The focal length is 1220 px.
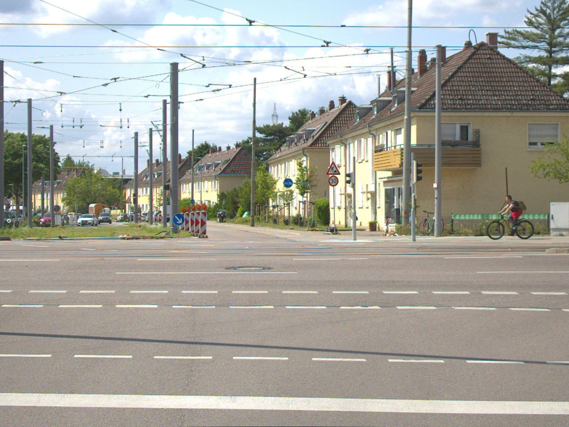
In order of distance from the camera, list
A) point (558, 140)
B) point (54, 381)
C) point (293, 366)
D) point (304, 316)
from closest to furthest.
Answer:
point (54, 381), point (293, 366), point (304, 316), point (558, 140)

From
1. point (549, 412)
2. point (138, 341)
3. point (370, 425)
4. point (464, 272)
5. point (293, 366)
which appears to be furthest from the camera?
point (464, 272)

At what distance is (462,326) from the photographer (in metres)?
13.8

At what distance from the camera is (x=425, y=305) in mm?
15725

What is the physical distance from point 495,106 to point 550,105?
9.61ft

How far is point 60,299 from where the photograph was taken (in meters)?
16.0

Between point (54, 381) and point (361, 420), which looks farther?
point (54, 381)

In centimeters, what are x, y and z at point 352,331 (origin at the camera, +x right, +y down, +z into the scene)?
(73, 125, 1305)

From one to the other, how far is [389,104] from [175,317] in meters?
64.5

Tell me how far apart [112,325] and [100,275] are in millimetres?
6320

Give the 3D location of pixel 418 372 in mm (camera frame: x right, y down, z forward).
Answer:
(1158, 1363, 10543)

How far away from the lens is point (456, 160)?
62066mm

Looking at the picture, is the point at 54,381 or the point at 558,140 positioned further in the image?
the point at 558,140

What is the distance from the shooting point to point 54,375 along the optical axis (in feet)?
32.8

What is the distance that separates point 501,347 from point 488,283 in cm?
647

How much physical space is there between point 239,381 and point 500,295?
26.1 feet

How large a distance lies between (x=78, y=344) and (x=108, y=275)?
25.9ft

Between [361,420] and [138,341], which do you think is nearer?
[361,420]

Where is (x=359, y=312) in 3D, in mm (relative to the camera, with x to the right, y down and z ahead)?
(915, 1203, 14878)

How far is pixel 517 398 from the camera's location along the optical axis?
9309mm

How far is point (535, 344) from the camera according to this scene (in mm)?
12316

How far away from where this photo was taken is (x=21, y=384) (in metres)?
9.45

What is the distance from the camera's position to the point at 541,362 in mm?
11191
